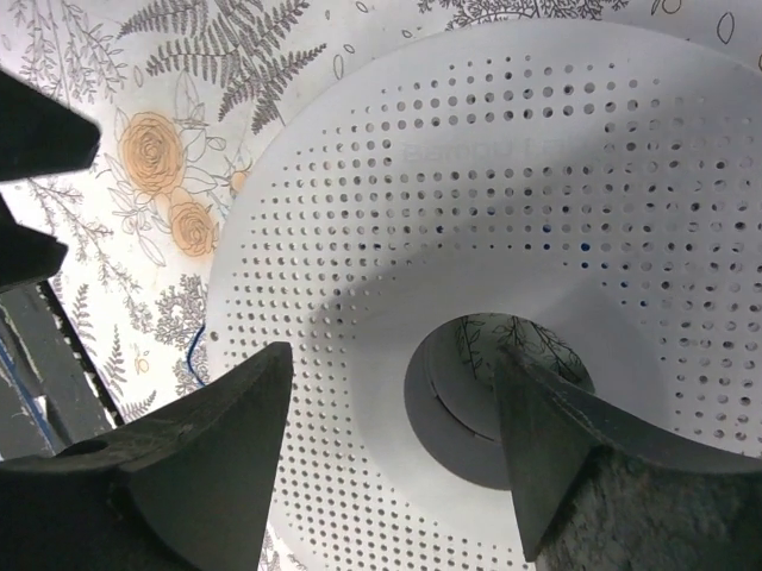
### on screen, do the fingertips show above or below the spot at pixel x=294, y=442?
above

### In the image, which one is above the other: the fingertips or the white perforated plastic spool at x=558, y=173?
the white perforated plastic spool at x=558, y=173

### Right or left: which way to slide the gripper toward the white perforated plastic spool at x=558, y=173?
right

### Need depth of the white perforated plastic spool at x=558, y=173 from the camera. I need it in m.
0.124 metres

